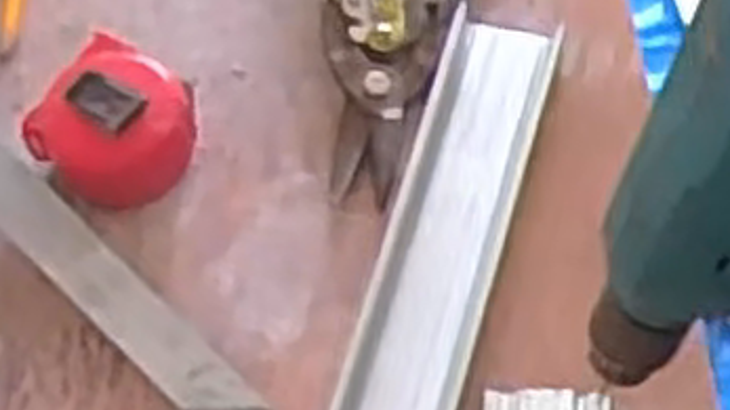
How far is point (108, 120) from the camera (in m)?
0.670
